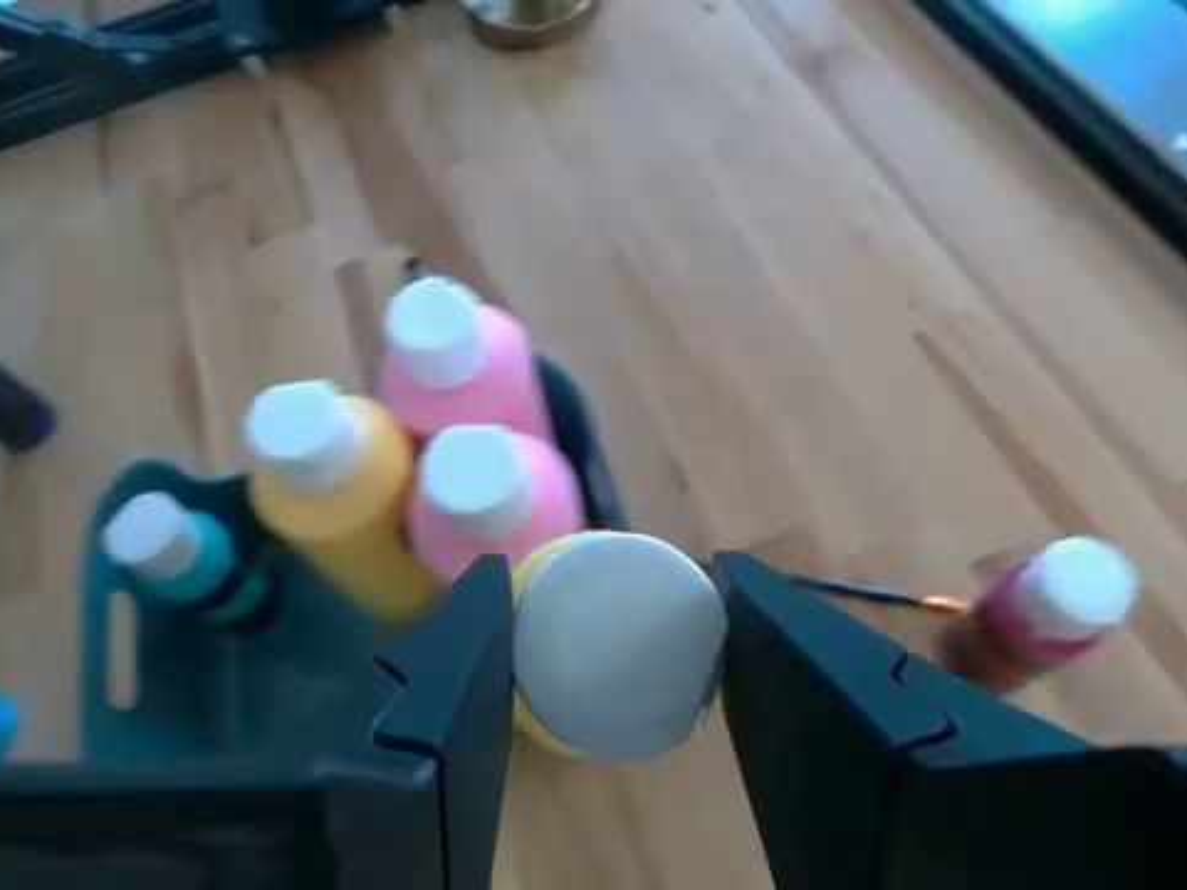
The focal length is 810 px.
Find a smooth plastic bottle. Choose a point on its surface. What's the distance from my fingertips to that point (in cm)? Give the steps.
Where the fingertips would meet: at (625, 582), depth: about 10.9 cm
Smooth plastic bottle: at (604, 648), depth: about 9.4 cm
Forward = object depth - fingertip depth = 9.4 - 10.9 = -1.5 cm
Right of the fingertips: about -0.4 cm
Down from the fingertips: about 0.5 cm
Distance = sqrt(forward^2 + right^2 + down^2) = sqrt((-1.5)^2 + (-0.4)^2 + 0.5^2) = 1.6 cm
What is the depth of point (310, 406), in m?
0.224
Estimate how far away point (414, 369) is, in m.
0.239
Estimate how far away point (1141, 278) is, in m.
0.396
